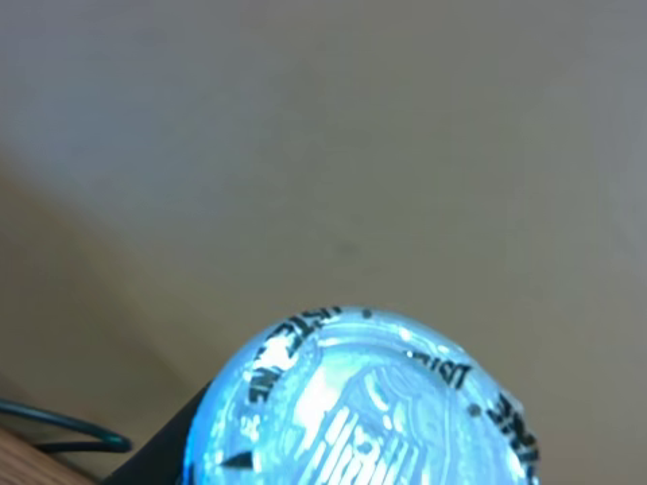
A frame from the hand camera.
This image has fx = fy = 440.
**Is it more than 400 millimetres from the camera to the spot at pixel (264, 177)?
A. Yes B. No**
B.

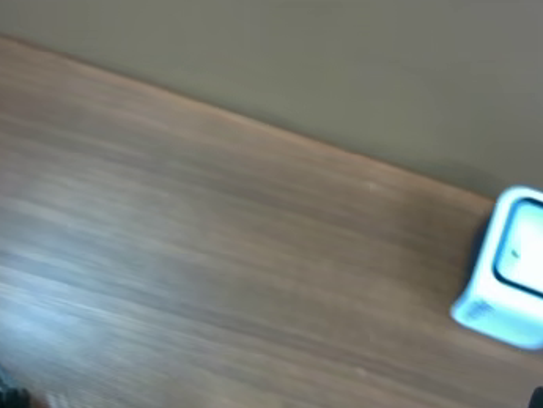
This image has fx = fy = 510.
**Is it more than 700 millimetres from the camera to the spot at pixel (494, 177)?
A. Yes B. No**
B.

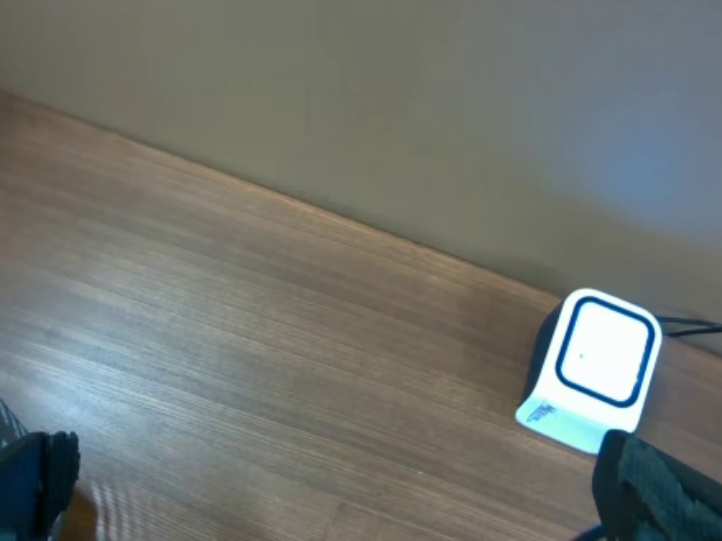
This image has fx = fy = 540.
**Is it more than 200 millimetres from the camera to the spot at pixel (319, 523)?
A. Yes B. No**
A.

